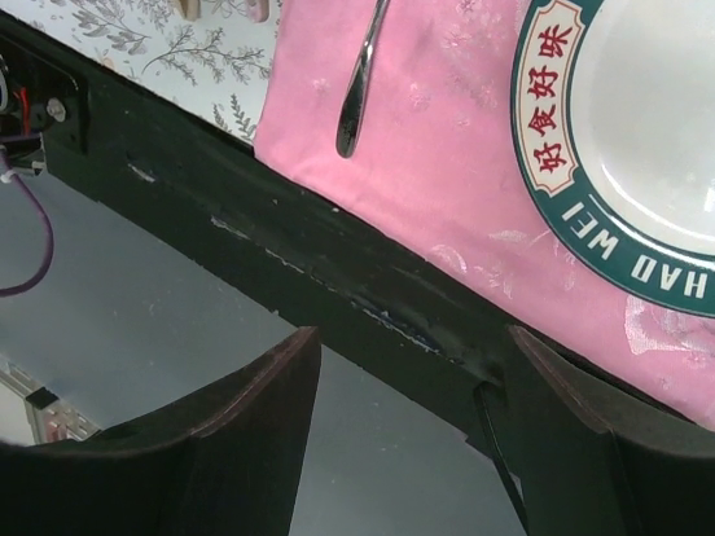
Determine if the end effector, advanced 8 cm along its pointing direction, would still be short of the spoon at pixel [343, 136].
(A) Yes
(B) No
A
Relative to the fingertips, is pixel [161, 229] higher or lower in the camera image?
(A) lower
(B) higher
B
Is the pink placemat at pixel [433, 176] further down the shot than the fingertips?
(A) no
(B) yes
A
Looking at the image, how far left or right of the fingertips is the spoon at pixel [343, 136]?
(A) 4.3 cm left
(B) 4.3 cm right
A
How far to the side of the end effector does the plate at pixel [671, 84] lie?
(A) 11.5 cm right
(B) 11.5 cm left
A
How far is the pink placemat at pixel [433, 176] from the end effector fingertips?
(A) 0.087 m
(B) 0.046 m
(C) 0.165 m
C
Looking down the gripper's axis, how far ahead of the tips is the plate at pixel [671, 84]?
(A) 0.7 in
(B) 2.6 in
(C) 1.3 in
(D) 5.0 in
D
